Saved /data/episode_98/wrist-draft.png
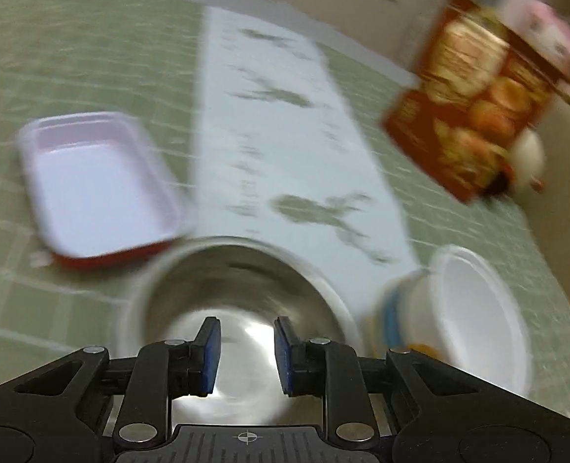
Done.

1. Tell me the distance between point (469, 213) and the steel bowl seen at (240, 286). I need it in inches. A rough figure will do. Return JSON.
{"estimate_in": 22}
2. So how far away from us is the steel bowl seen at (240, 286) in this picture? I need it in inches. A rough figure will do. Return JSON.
{"estimate_in": 12}
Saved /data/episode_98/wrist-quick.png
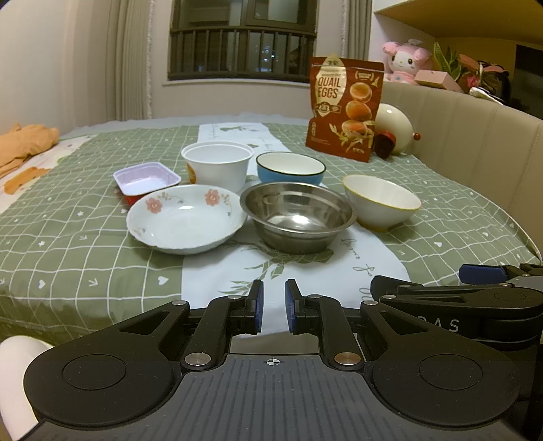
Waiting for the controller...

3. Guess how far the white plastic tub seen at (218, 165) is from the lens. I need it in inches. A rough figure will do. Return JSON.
{"estimate_in": 17}
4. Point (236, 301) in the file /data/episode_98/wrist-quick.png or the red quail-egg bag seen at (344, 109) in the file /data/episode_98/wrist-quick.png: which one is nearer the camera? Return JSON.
{"estimate": "point (236, 301) in the file /data/episode_98/wrist-quick.png"}
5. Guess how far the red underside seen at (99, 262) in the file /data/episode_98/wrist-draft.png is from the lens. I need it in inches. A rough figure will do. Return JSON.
{"estimate_in": 10}
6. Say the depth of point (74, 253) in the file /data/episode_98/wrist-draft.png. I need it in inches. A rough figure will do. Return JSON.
{"estimate_in": 9}
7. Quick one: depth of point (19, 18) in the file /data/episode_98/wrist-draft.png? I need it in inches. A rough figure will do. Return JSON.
{"estimate_in": 18}
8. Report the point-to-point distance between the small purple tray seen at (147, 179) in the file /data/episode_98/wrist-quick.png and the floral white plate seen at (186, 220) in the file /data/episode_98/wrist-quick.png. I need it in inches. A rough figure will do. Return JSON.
{"estimate_in": 9}
